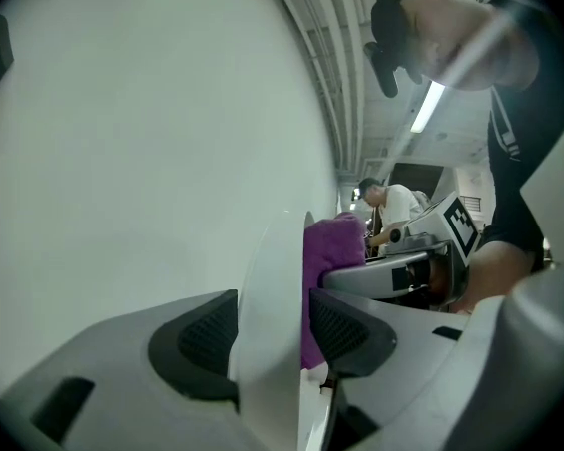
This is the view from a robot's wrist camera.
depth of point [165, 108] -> That's 18.5 centimeters.
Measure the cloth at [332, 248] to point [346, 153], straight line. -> That's roughly 310.3 centimeters.
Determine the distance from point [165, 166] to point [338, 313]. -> Best guess: 31.7 centimeters.
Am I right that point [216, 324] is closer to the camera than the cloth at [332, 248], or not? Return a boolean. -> true
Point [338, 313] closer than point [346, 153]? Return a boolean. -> true
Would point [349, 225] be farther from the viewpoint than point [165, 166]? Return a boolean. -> false
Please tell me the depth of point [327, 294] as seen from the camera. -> I'd estimate 8.4 centimeters.
